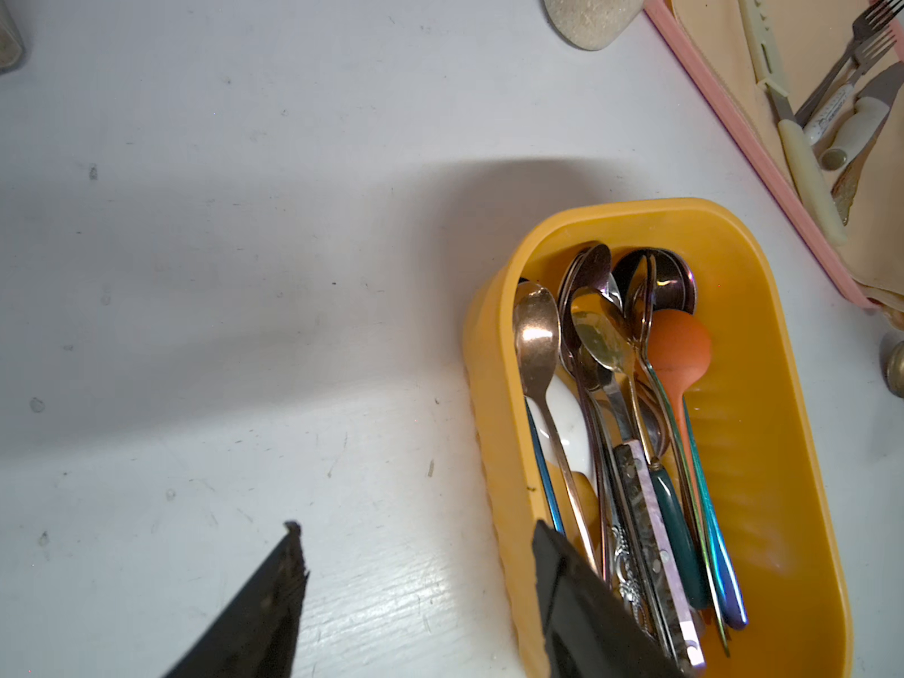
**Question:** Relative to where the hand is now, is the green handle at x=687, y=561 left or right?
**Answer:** right

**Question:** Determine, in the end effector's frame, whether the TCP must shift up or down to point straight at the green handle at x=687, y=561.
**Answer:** down

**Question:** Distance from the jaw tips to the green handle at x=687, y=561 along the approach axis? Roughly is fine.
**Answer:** about 7 cm

